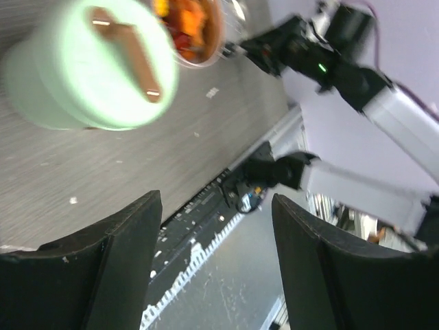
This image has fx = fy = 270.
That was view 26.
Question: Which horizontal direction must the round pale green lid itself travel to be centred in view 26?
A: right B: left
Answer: A

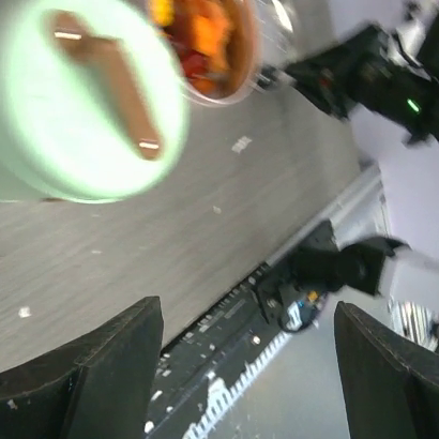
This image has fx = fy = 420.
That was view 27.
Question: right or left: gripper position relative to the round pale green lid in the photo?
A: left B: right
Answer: B

